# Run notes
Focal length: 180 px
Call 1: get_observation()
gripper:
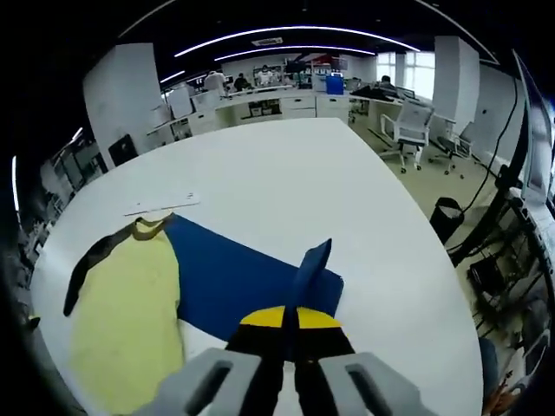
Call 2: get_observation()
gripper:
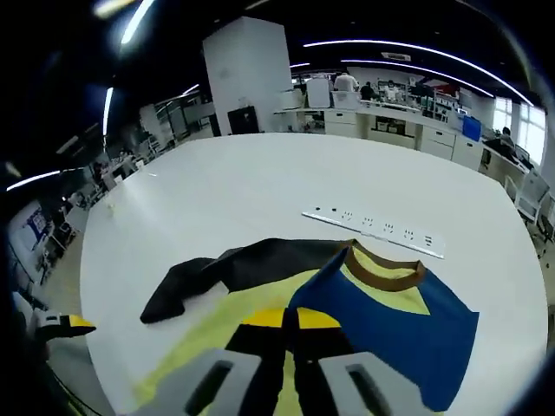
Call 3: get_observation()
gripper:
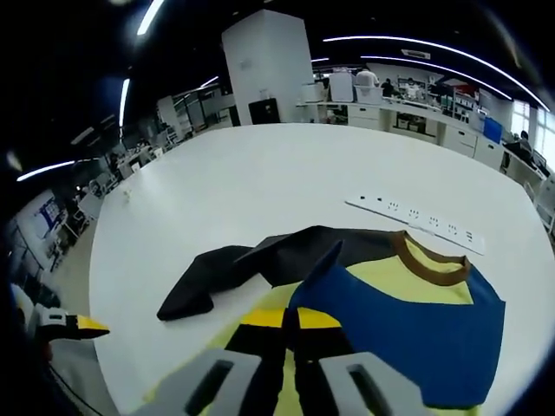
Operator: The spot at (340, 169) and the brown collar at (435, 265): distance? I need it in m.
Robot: approx. 0.321 m
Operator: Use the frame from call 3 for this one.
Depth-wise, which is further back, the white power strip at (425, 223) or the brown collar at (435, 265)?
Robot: the white power strip
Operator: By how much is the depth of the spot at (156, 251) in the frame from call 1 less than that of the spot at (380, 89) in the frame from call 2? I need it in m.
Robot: 3.505 m
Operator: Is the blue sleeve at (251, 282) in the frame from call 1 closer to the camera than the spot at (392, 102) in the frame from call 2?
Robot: yes
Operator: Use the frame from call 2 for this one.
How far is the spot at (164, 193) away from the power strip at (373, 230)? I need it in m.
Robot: approx. 0.694 m
